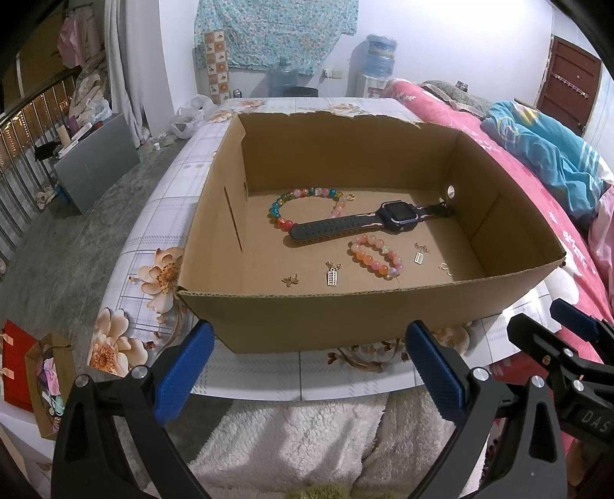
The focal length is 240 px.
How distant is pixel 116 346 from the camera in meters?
0.163

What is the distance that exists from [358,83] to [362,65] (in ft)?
0.587

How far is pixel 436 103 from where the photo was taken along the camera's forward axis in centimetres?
56.6

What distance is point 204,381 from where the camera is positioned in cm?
16.3

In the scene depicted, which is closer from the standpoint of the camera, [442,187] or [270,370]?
[270,370]

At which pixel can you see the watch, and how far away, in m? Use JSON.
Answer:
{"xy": [371, 223], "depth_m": 0.261}

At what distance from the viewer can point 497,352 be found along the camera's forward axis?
0.573 feet

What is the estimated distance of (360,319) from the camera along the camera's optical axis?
0.128m

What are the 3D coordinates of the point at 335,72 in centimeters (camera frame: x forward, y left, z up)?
(164.2, -24.9, 155.1)

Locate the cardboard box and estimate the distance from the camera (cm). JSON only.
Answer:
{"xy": [346, 319], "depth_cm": 12.4}

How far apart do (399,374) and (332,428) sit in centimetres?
7.3

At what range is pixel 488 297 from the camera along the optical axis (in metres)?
0.135

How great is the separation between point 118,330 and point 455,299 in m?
0.289

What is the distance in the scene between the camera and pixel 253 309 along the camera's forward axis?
4.06 inches

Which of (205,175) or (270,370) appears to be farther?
(205,175)

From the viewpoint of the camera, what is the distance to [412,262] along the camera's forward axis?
24.3 centimetres

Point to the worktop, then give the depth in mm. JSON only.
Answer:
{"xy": [268, 375], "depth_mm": 171}

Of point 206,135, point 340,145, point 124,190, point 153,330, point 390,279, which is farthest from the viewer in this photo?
point 124,190

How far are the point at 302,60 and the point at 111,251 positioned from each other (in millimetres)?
1945

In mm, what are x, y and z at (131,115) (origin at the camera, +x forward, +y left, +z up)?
(1163, 1260, 985)
